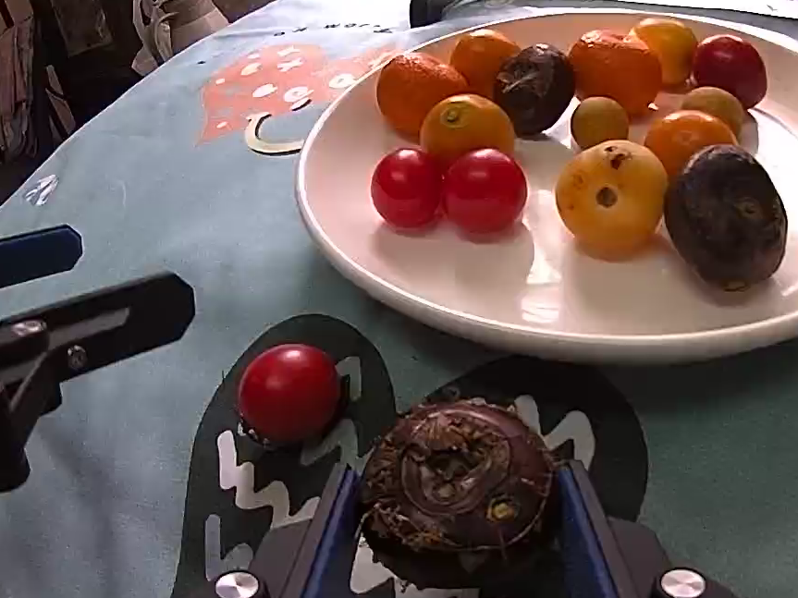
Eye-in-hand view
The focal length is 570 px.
[request] Give your best guess for how wide the red cherry tomato near (482, 183) is. In centimetres, please. Digits only.
[reply] 2.9
[request] Can you tell how far the dark wrinkled fruit near (724, 208) is from the camera? In centimetres, please. Digits only.
[reply] 15.2
[request] please estimate depth for the white plate near (523, 292)
In centimetres, please. Digits only.
[reply] 18.4
